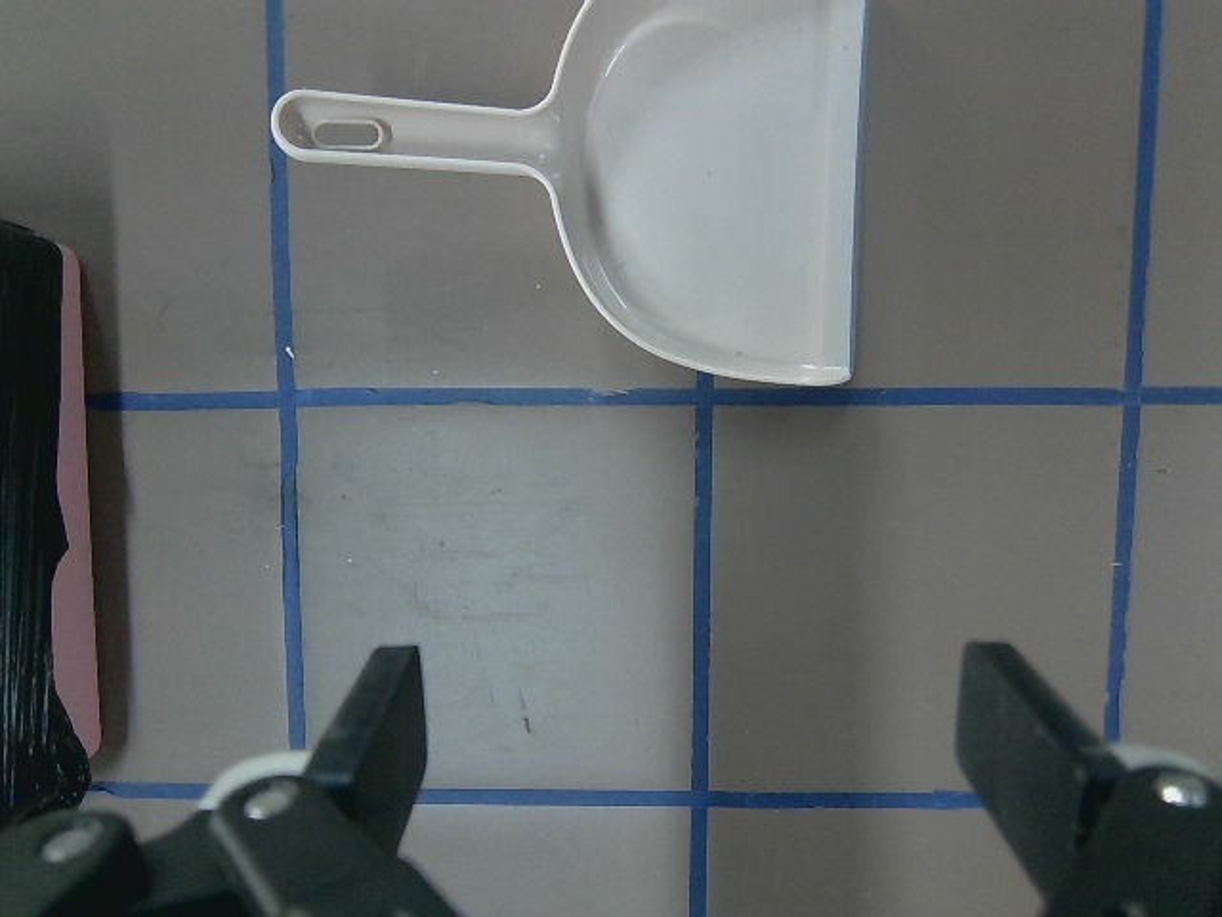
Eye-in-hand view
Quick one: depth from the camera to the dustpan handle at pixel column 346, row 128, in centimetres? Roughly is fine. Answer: 43 centimetres
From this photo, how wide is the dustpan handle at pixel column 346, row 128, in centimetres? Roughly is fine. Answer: 3 centimetres
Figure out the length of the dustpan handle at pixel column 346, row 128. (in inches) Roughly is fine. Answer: 5 inches
